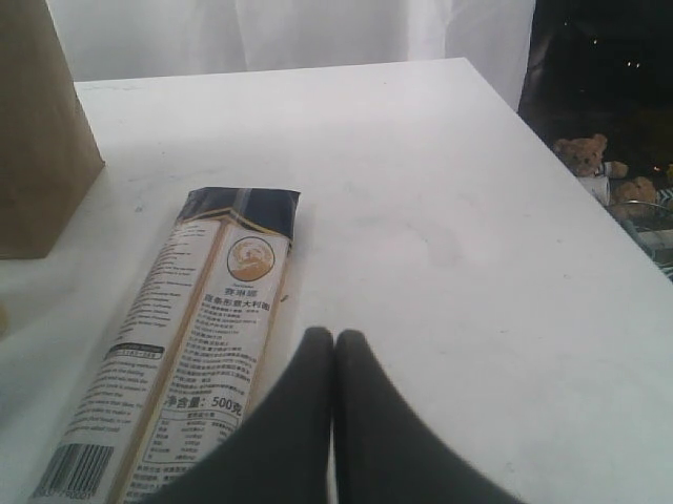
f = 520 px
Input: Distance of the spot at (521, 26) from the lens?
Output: Approximately 75.2 cm
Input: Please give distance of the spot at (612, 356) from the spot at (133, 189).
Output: Approximately 38.7 cm
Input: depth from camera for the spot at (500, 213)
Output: Approximately 41.0 cm
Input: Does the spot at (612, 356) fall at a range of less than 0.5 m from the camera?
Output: Yes
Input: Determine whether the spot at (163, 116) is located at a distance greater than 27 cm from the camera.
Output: Yes
